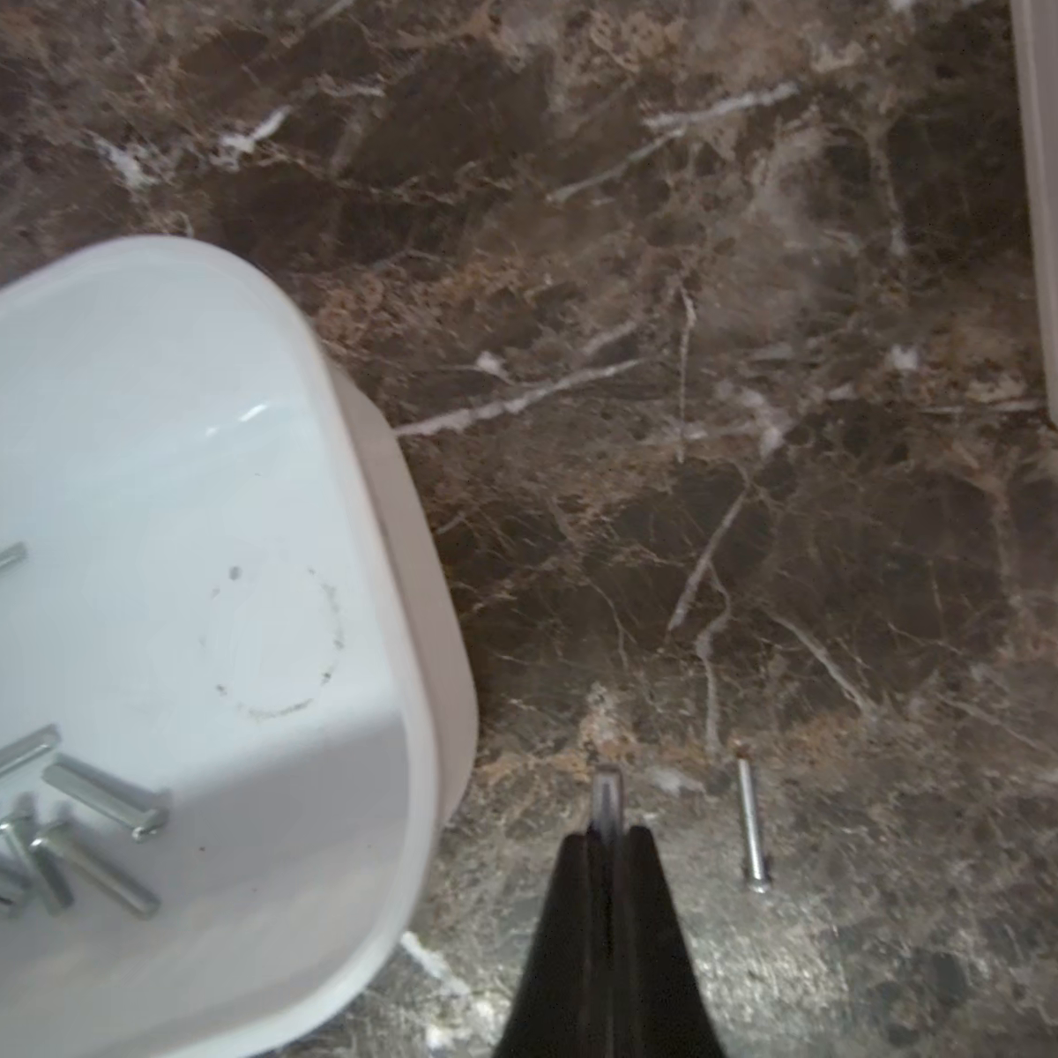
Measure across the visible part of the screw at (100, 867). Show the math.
Actual size ≈ 4.5 cm
Endpoints: (42, 828), (158, 907)
Size in the image = √((158 - 42)² + (907 - 828)²) = 140 px
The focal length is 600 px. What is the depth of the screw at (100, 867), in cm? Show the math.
Distance = focal length × actual size / size in the image = 600 × 4.5 / 140 = 19.3 cm
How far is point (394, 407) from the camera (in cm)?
19.3
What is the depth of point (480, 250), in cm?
19.4
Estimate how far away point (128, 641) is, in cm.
19.7
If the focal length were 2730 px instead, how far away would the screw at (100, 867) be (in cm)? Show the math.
Distance = focal length × actual size / size in the image = 2730 × 4.5 / 140 = 87.8 cm
